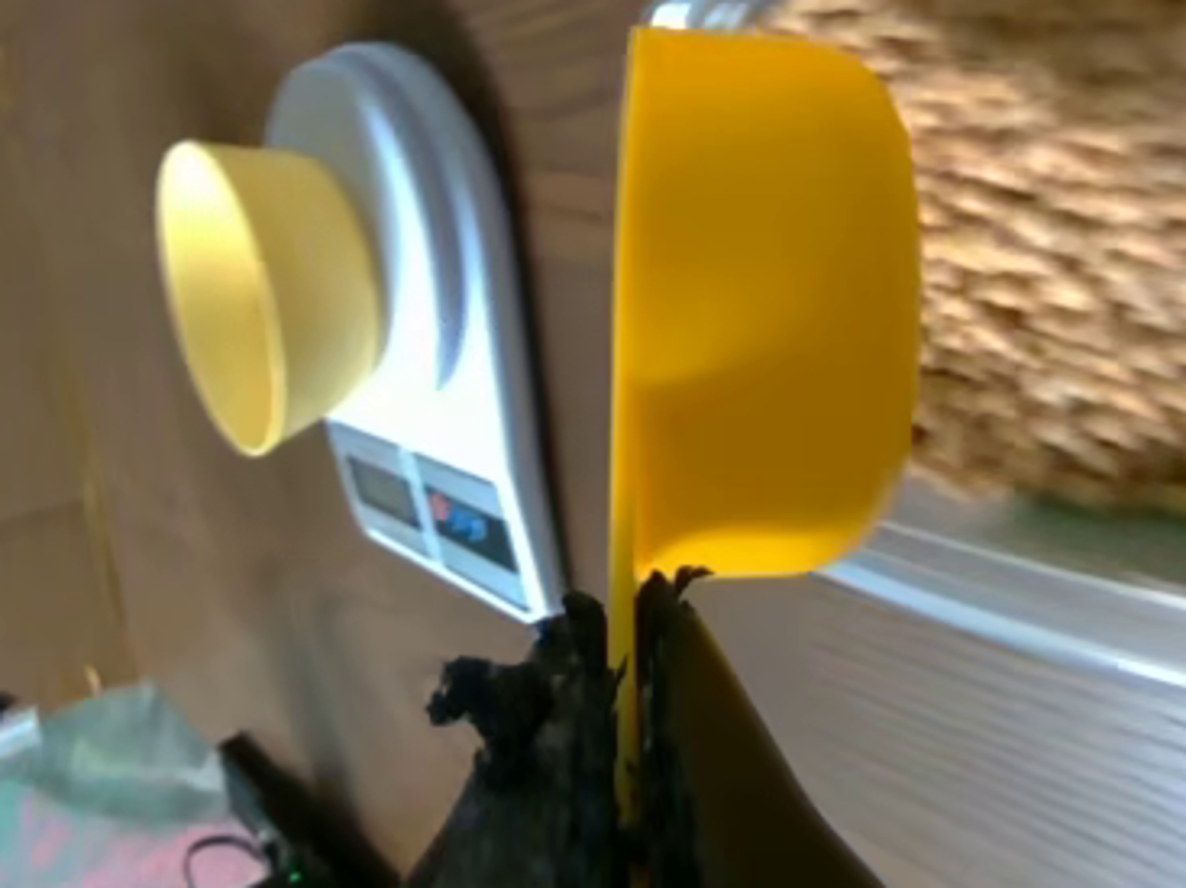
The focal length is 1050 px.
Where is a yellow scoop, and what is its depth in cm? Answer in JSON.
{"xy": [770, 195], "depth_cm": 10.6}
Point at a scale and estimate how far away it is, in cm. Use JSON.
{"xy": [431, 427], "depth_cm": 40.7}
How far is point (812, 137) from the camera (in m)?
0.11
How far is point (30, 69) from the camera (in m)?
0.92
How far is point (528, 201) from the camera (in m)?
0.36
